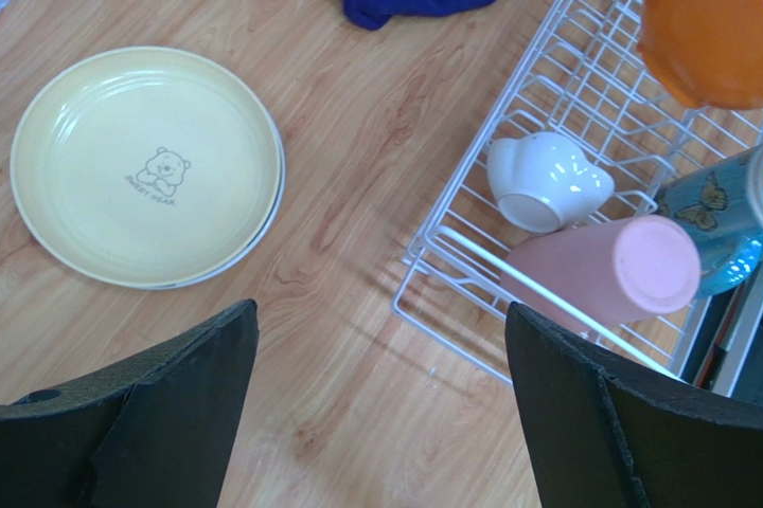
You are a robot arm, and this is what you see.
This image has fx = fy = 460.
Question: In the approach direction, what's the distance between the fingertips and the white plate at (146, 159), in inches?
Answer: roughly 8.9 in

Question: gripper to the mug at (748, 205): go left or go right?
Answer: right

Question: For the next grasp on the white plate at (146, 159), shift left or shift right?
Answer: left

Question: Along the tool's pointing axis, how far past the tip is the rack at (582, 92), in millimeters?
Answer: roughly 360 mm

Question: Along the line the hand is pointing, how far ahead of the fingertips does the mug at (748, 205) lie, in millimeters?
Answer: roughly 151 mm

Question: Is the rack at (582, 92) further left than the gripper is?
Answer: no

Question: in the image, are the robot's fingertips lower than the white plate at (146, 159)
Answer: yes

